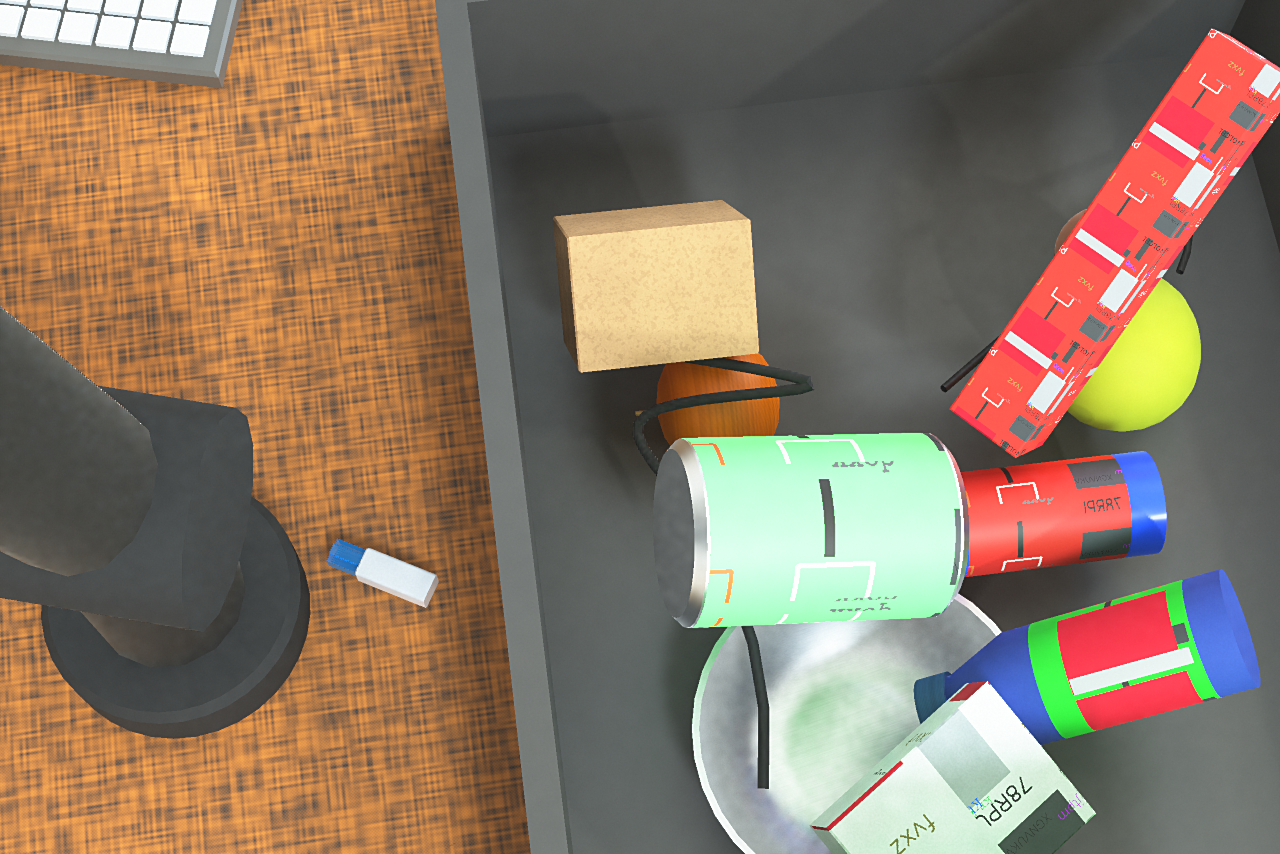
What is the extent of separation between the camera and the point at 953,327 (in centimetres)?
96.5

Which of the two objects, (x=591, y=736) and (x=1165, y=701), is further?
(x=591, y=736)

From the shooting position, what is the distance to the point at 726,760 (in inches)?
34.15

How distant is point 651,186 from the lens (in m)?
0.994

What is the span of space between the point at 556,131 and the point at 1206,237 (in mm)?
321

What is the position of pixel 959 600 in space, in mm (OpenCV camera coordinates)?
(138, 75, 874)

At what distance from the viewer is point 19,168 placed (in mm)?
1004

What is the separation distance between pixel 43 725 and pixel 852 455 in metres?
0.384

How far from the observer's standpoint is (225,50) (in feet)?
3.334

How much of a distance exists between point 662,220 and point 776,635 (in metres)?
0.188

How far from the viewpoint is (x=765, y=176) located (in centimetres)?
99.6

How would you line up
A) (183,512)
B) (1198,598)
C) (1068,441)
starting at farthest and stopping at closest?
(1068,441)
(1198,598)
(183,512)

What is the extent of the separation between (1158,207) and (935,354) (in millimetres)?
179

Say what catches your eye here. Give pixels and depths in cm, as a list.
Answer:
- box (959,789): 79.5 cm
- plug (384,572): 91.1 cm

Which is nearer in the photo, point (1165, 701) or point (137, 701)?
point (1165, 701)

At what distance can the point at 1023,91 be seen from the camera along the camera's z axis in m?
1.013

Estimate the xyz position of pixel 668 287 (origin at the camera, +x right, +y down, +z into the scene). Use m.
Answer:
(0.012, -0.059, 0.863)

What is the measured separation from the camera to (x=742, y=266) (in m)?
0.865
